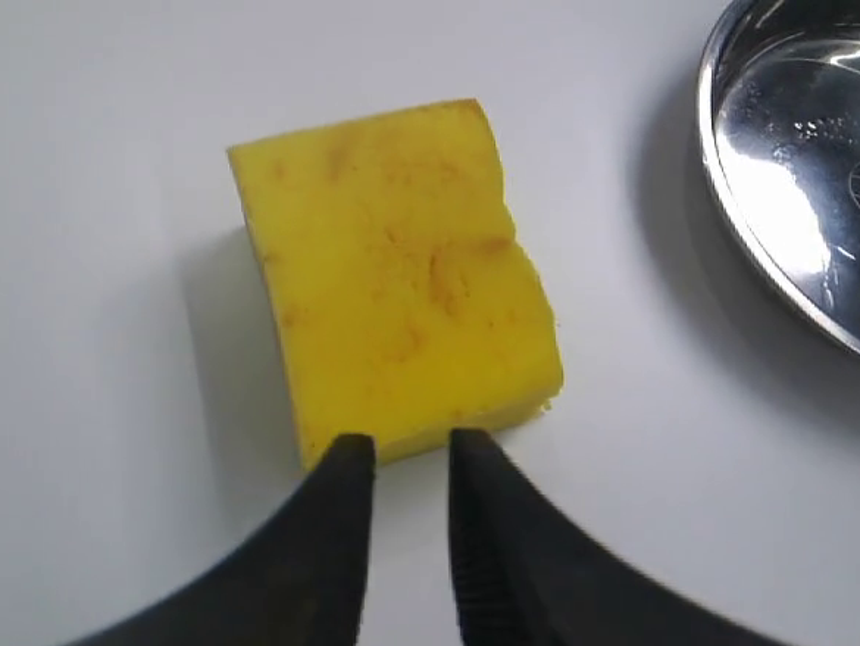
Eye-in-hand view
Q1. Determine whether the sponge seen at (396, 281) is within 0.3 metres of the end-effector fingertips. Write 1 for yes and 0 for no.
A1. 1

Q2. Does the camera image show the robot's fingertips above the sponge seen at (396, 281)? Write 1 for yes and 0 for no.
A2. 0

